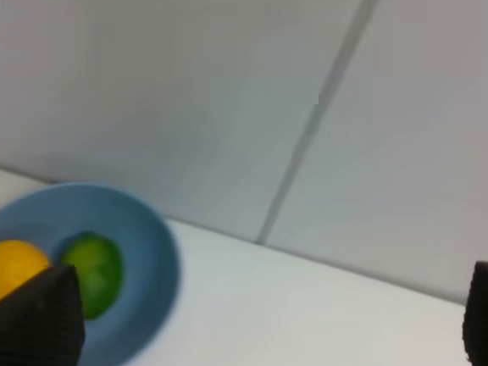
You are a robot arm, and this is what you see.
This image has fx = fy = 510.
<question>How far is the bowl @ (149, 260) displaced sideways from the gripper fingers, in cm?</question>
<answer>11.6 centimetres left</answer>
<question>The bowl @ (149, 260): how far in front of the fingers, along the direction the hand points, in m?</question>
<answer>0.340 metres</answer>
